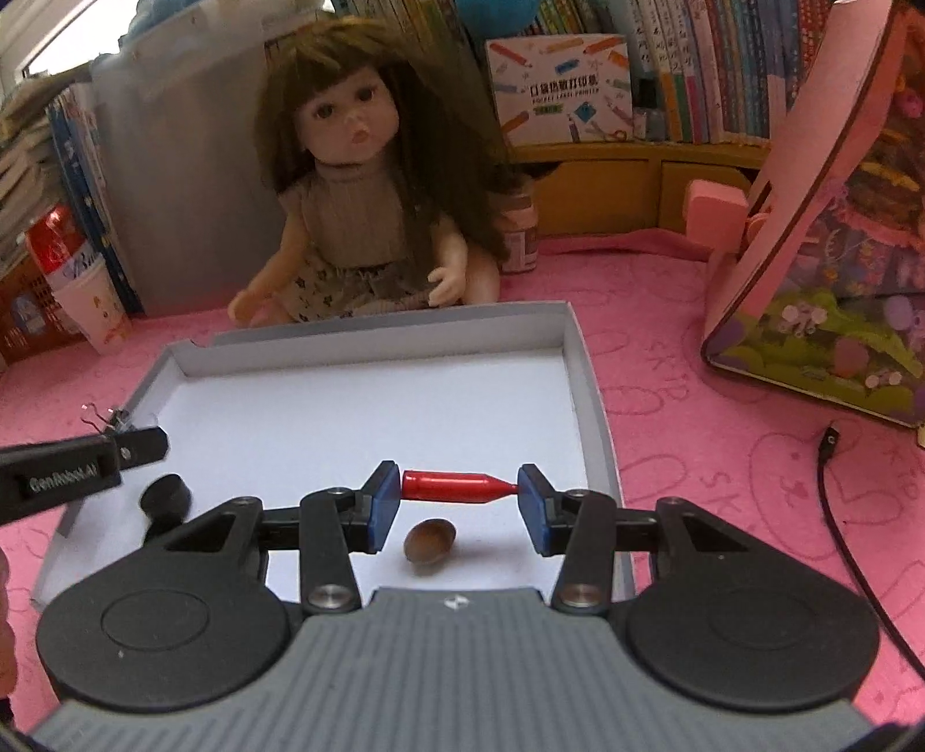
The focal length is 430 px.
- Would a depth camera at this viewpoint give the brown nut at (429, 539) a lesser depth reading than the doll at (353, 203)?
- Yes
- After mirroring the image left-to-right, which would appear higher, the brown nut at (429, 539) or the doll at (353, 203)?
- The doll
- Suppose the doll at (353, 203) and the brown nut at (429, 539) traded spots. Would the doll at (353, 203) then be nearer the camera than the brown nut at (429, 539)?
- Yes
